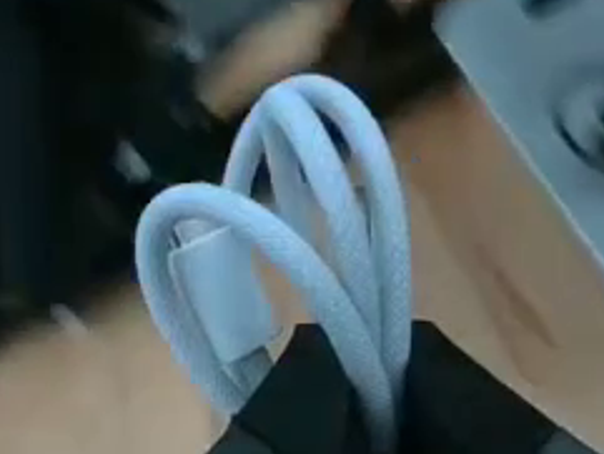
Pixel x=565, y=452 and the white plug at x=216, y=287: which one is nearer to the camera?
pixel x=565, y=452
